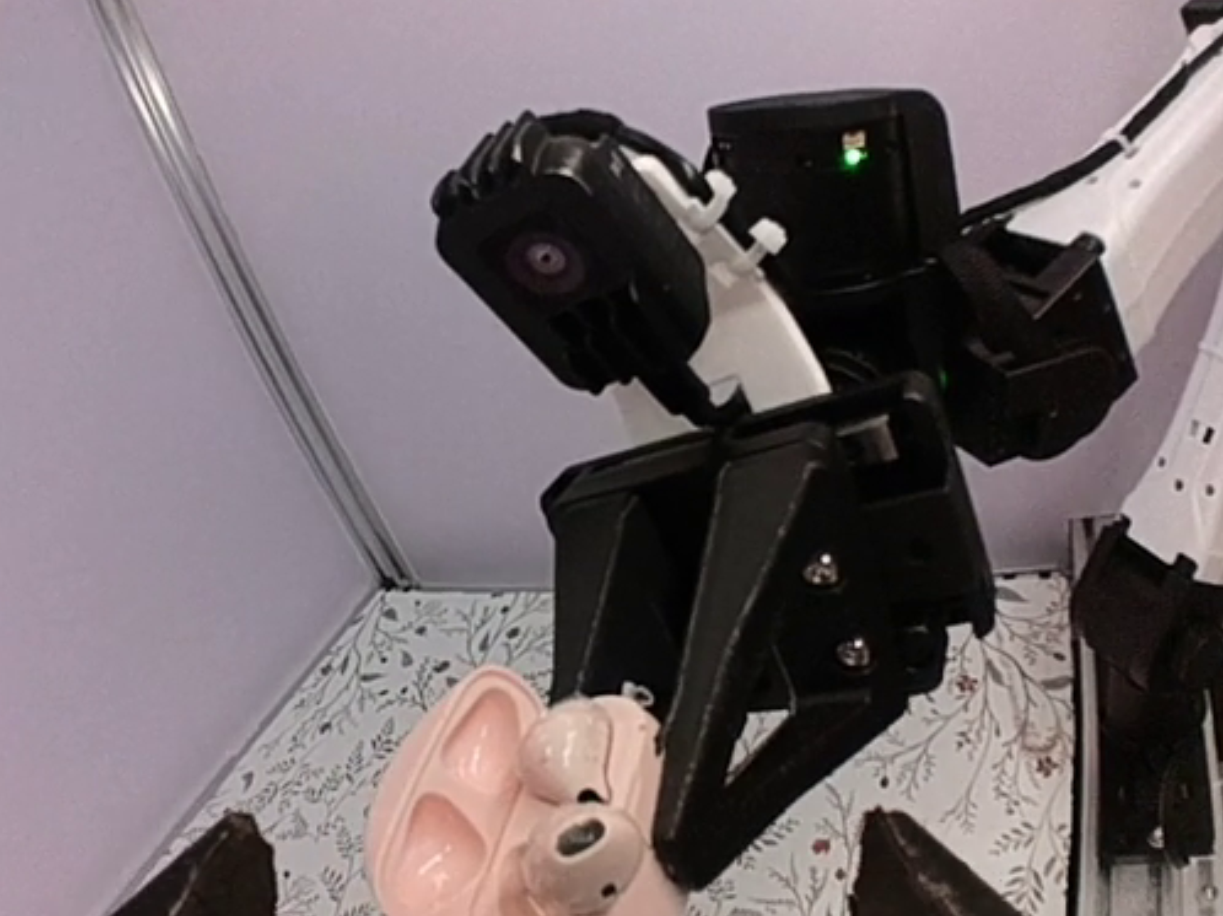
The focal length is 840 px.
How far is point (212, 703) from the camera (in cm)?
74.6
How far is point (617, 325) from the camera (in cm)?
15.9
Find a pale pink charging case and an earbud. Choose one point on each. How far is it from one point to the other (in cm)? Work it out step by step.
Pale pink charging case: pixel (453, 816), depth ≈ 11.8 cm
Earbud: pixel (561, 757), depth ≈ 11.8 cm
Difference across the image ≈ 1.9 cm
Depth difference = 11.8 − 11.8 = 0.0 cm
Straight-line distance = √(difference across the image² + depth difference²) = √(1.9² + 0.0²) = 1.9 cm
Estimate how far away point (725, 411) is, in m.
0.185
